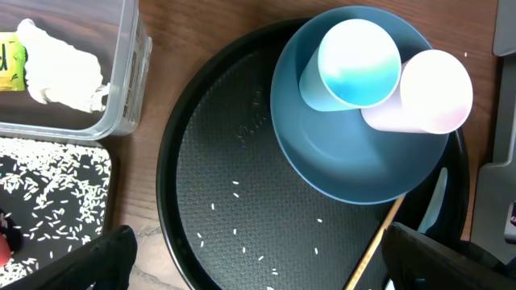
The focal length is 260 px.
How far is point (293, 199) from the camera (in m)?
0.294
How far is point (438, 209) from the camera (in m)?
0.326
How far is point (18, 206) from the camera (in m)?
0.246
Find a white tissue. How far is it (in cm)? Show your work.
Position in the image: (60, 68)
Opposite edges: (36, 100), (68, 44)
Size in the image = √((68 − 36)² + (100 − 44)²) = 64 px
Real size ≈ 5.8 cm
Depth = focal length × real size ÷ size in the image = 260 × 5.8 ÷ 64 = 23.6 cm
